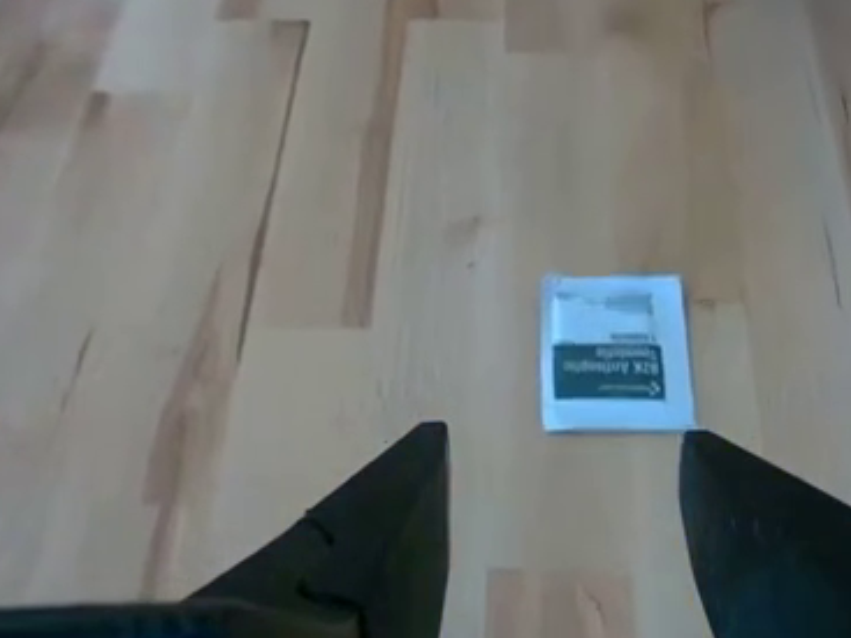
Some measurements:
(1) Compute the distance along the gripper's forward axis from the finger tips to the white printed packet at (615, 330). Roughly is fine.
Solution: 15 cm
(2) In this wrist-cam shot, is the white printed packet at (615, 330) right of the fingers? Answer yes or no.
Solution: yes
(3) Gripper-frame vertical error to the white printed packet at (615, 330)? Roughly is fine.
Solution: down by 3 cm
